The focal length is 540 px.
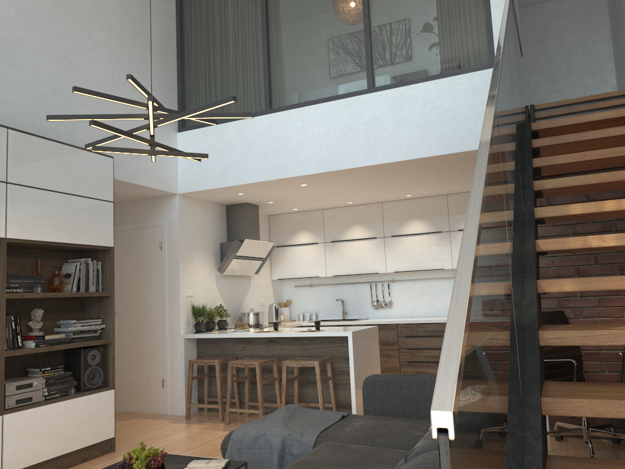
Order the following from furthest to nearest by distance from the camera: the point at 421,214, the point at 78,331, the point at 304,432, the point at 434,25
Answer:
the point at 421,214, the point at 434,25, the point at 78,331, the point at 304,432

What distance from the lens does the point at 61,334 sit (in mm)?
4158

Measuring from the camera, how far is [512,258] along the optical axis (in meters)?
1.67

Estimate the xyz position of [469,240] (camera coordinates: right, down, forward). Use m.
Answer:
(0.26, 0.01, 0.91)

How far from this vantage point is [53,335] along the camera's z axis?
4.08 meters

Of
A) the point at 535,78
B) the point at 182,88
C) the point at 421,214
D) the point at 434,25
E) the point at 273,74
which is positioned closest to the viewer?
the point at 434,25

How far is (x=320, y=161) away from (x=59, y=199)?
2387mm

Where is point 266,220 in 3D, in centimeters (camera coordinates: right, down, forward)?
(-67, -21, 785)

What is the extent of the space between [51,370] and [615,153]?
4.09 metres

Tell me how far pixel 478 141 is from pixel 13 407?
4.16m

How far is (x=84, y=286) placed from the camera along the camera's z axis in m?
4.47

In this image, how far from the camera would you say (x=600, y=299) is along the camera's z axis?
424 centimetres

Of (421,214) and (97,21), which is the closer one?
(97,21)

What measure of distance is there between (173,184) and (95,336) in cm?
207

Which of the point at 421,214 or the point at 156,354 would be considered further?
the point at 421,214

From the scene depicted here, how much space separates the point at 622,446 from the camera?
3.95 metres

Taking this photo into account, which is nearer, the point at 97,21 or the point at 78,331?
the point at 78,331

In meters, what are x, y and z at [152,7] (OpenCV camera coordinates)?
(-1.75, -2.48, 5.93)

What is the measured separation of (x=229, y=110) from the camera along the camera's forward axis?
590cm

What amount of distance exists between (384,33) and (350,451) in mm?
3962

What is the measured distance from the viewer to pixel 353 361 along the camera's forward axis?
5.04m

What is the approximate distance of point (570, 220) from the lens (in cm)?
275

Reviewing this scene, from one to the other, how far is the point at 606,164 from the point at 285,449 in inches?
96.5
